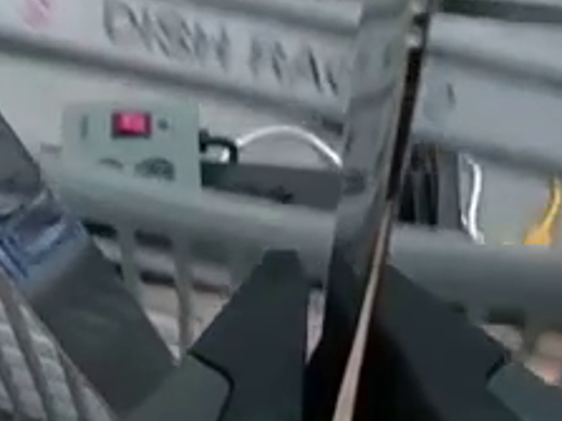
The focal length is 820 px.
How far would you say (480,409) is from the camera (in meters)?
0.066

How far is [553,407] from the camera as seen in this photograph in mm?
67

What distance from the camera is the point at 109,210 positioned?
0.146 m

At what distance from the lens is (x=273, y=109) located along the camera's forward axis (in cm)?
12.1

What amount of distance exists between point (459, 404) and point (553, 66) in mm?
58

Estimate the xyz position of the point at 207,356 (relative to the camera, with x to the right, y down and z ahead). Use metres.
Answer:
(-0.007, 0.013, 0.074)

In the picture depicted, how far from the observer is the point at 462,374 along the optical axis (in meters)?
0.072

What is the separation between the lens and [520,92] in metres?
0.112

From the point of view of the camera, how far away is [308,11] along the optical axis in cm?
10.9

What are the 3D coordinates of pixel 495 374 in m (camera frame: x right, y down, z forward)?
(0.018, 0.014, 0.072)

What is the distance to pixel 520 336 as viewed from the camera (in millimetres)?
145

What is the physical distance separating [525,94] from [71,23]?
6.5 cm

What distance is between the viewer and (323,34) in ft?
0.363

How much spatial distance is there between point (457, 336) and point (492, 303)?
0.064 m

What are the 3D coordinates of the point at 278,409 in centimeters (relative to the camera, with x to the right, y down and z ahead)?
(0.0, 1.5, 6.5)
